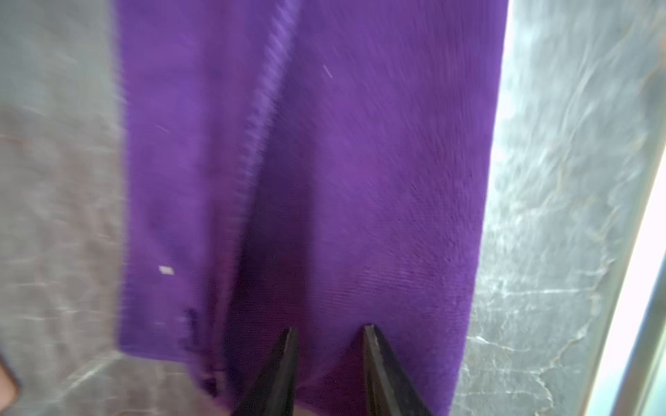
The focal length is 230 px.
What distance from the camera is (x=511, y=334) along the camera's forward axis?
3.80 inches

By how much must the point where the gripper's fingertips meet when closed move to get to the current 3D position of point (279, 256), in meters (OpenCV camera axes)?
(-0.023, -0.029, 0.010)

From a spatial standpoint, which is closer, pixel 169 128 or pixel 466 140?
pixel 466 140

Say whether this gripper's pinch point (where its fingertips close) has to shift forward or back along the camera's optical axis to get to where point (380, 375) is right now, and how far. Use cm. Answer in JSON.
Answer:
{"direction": "back", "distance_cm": 2.7}

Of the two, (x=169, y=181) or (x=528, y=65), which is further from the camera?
(x=169, y=181)

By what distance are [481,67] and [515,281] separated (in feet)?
0.256

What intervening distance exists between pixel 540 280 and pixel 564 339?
0.025 meters

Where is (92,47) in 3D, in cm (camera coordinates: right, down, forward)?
(-11.5, -7.1, 11.1)

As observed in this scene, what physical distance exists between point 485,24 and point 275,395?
0.128 m

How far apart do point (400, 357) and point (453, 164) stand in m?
0.077

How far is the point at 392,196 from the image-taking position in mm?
93

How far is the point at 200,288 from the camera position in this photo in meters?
0.117

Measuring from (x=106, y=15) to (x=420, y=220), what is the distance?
0.165 meters

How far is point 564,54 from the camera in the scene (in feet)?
0.262

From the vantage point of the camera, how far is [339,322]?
103 millimetres

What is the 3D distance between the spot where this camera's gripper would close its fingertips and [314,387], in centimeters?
3.7

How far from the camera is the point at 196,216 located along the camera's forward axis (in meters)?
0.111

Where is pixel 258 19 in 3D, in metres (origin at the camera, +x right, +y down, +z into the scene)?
(-0.027, -0.066, 0.088)

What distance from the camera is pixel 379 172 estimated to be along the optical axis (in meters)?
0.092

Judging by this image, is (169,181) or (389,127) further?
(169,181)

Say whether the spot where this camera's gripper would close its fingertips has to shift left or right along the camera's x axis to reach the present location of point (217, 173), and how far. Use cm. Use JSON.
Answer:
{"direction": "left", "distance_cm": 5.1}

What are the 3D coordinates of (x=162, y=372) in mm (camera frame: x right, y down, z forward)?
(-98, 90, 134)

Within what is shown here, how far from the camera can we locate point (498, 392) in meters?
0.101

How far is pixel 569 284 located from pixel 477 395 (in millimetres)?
58

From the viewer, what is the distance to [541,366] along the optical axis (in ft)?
0.316
